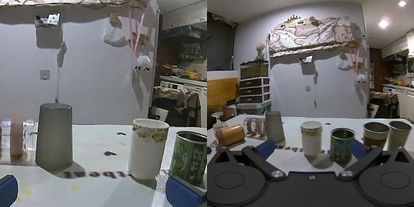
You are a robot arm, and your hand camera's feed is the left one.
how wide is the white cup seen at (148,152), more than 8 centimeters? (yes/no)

No

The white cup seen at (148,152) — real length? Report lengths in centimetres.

A ruler laid along the white cup seen at (148,152) would read about 10.9 centimeters.

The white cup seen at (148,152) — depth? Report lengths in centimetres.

The camera sees the white cup seen at (148,152) at a depth of 36.1 centimeters.

